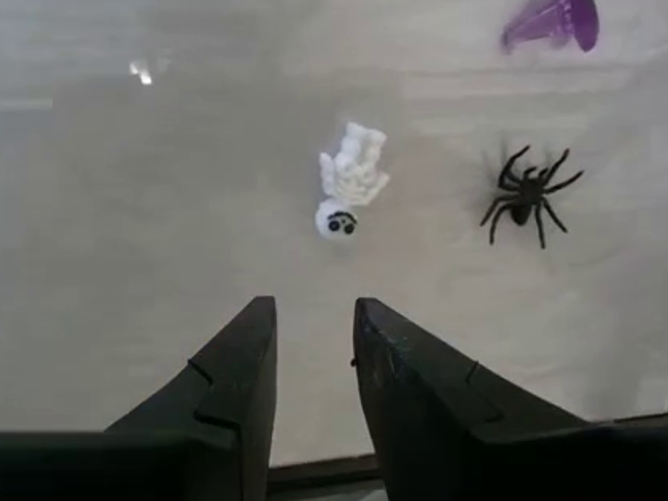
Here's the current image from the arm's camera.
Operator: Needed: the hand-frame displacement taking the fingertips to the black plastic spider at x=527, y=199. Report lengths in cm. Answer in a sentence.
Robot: The hand-frame displacement from the fingertips to the black plastic spider at x=527, y=199 is 7.0cm to the right, 0.9cm up and 6.5cm forward.
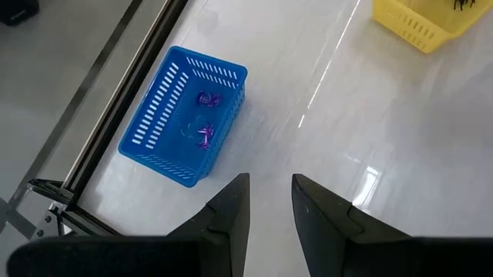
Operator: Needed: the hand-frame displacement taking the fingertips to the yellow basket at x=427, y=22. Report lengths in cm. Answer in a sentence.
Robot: The hand-frame displacement from the fingertips to the yellow basket at x=427, y=22 is 17.8cm to the right, 8.4cm up and 19.2cm forward.
